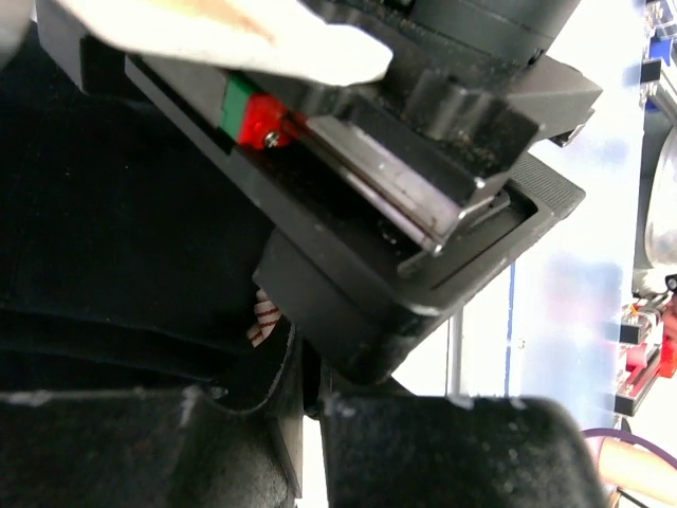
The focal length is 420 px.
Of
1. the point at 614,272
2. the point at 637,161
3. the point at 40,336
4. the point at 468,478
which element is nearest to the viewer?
the point at 468,478

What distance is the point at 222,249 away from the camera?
14.9 centimetres

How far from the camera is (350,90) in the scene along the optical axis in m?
0.054

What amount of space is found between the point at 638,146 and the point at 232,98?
31.24 inches

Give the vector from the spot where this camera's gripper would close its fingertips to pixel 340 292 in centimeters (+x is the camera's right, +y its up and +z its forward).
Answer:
(0.6, 1.2, -9.2)

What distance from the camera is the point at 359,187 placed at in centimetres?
5.9

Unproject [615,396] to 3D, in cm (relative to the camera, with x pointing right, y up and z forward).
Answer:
(46.4, -22.9, 68.4)

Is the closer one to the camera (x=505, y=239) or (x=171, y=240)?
(x=505, y=239)

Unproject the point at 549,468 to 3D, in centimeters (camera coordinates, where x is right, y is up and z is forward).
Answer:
(1.5, -1.5, 2.9)

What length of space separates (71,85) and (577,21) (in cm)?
46.5

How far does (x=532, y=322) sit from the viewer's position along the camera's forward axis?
0.387 m

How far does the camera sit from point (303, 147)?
0.065 meters

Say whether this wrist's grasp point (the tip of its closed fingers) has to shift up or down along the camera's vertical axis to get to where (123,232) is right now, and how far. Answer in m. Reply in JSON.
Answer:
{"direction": "up", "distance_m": 0.025}

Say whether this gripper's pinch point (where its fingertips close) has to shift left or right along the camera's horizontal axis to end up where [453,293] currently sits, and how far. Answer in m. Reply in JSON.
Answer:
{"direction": "right", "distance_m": 0.021}

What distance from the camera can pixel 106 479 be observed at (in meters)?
0.029

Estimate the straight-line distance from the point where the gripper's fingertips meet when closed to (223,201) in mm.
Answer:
51

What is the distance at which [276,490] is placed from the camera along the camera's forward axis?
6.4 cm

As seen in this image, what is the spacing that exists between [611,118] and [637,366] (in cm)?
47.2

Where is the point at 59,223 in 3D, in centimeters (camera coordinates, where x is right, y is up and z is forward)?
(-7.8, 1.0, 11.5)

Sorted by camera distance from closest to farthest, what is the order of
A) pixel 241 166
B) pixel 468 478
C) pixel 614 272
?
pixel 468 478 < pixel 241 166 < pixel 614 272

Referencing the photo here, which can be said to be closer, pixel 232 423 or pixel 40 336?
pixel 232 423

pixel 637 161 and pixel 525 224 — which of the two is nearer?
pixel 525 224

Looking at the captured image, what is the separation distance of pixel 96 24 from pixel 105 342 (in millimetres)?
108

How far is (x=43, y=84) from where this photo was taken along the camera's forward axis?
11.0 cm

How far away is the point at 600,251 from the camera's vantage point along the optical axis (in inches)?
21.41

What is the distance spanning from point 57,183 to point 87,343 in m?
0.047

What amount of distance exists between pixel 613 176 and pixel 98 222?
635mm
